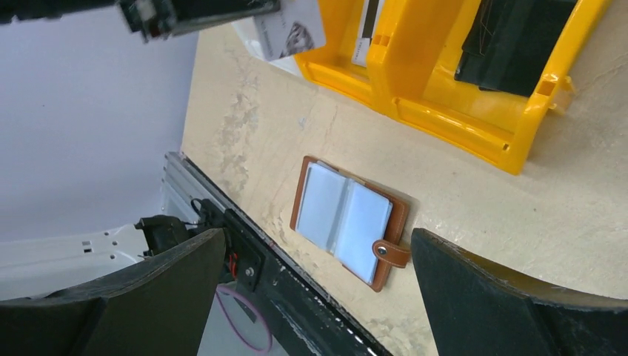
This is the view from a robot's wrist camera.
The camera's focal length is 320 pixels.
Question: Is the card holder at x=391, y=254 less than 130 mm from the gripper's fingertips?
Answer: No

